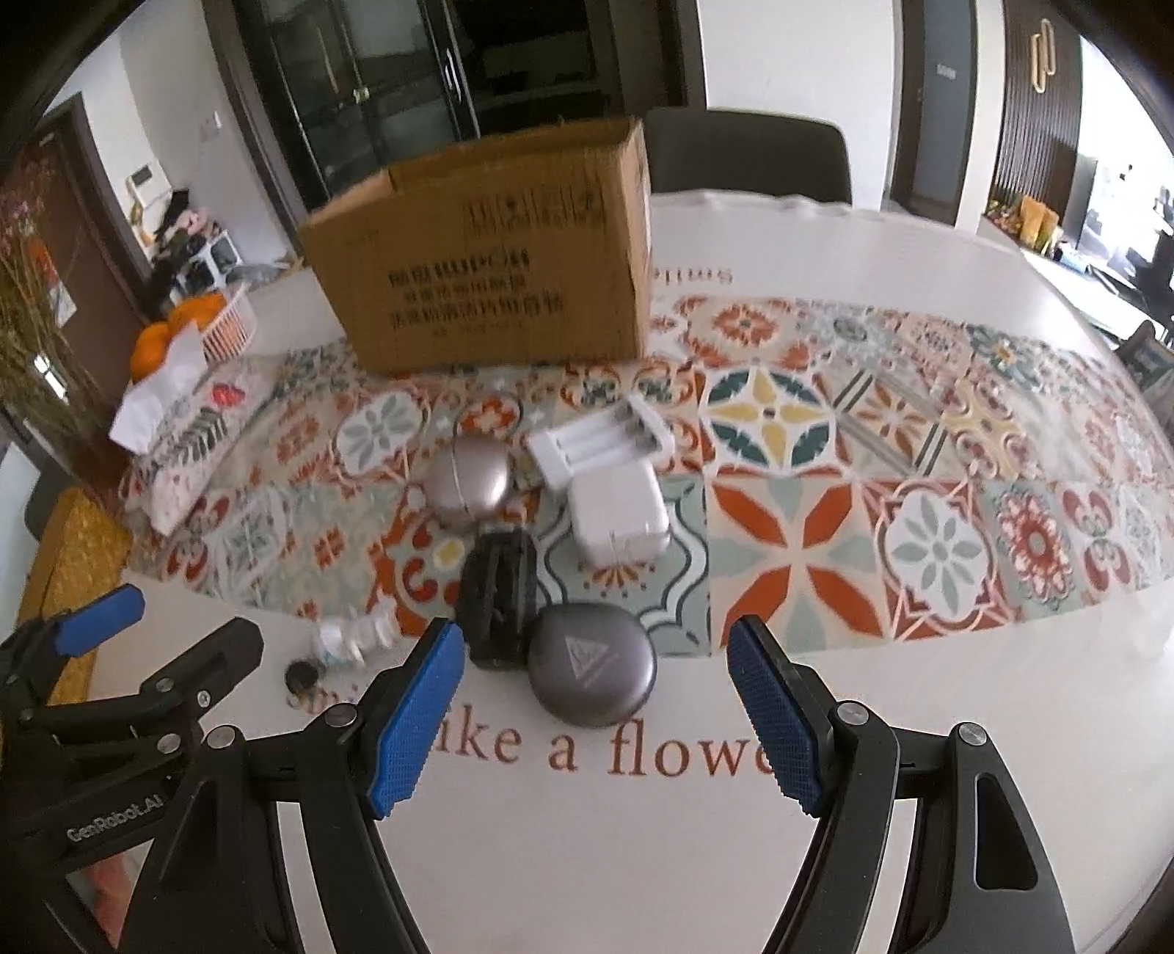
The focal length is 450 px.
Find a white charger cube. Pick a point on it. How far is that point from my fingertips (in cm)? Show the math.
Where the fingertips would meet: pixel (597, 630), depth ≈ 12.9 cm
White charger cube: pixel (617, 505), depth ≈ 21.0 cm
Forward = object depth - fingertip depth = 21.0 - 12.9 = 8.1 cm
Right of the fingertips ≈ 1.0 cm
Down from the fingertips ≈ -3.7 cm
Total distance = sqrt(forward^2 + right^2 + down^2) = sqrt(8.1^2 + 1.0^2 + (-3.7)^2) = 9.0 cm
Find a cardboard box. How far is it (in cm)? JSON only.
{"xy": [495, 249], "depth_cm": 23.6}
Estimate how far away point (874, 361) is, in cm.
28.2
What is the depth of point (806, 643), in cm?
18.7
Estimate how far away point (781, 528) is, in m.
0.221
